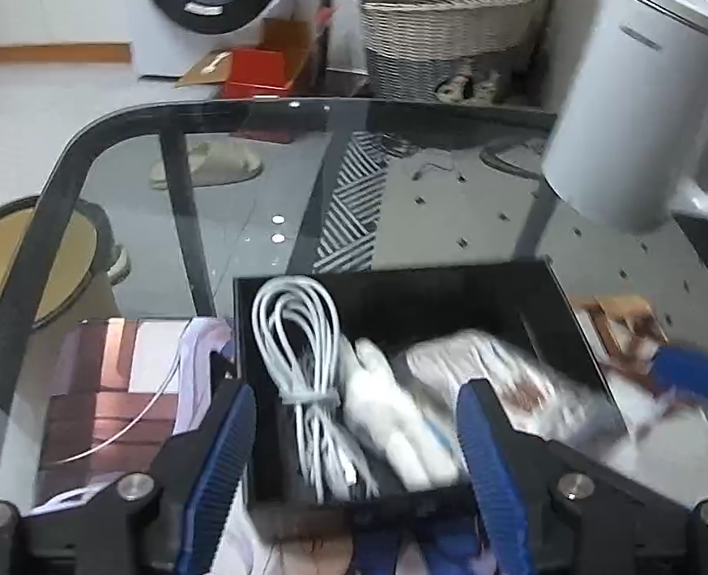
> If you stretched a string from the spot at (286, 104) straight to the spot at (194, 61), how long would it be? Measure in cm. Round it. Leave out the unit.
99
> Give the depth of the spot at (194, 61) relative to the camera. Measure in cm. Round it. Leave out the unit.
130
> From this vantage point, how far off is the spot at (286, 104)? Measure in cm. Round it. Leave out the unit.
52
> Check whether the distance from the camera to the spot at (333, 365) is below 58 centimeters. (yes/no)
Yes.
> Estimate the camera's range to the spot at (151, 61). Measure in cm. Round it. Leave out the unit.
132
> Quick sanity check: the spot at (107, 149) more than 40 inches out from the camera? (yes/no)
No.
